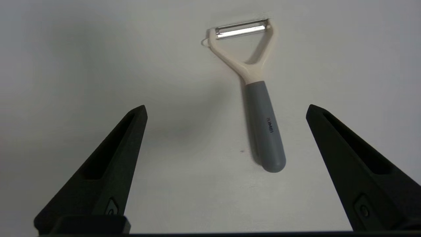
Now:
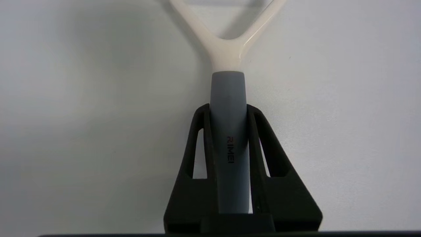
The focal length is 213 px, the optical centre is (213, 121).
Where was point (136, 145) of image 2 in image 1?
[206, 142]
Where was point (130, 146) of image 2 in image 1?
[201, 143]
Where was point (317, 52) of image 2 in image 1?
[317, 78]
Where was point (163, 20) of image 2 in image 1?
[221, 58]
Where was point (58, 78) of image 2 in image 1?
[152, 98]
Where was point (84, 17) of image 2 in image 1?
[169, 56]
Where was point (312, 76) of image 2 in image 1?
[315, 93]
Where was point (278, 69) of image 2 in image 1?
[294, 89]
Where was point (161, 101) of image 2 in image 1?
[221, 112]
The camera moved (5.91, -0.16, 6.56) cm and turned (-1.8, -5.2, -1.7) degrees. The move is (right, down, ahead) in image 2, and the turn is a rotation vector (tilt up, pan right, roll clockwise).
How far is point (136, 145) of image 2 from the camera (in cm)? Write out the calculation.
Match in image 1: (206, 142)
Lens distortion: small
Without the rotation = (206, 142) rotated by (1.8, 5.2, 1.7) degrees = (225, 135)
Disparity in x = 225 - 136 = 89 px
Pixels from centre = 225 - 213 = 12 px
Depth = (focal length * move right - pixels from centre * move ahead) / disparity = (213 * 5.91 - 12 * 6.56) / 89 = (1258.83 - 78.72) / 89 = 1180.11 / 89 = 13.3 cm
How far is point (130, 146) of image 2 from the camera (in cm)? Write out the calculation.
Match in image 1: (201, 143)
Lens distortion: small
Without the rotation = (201, 143) rotated by (1.8, 5.2, 1.7) degrees = (220, 136)
Disparity in x = 220 - 130 = 90 px
Pixels from centre = 220 - 213 = 7 px
Depth = (focal length * move right - pixels from centre * move ahead) / disparity = (213 * 5.91 - 7 * 6.56) / 90 = (1258.83 - 45.92) / 90 = 1212.91 / 90 = 13.5 cm
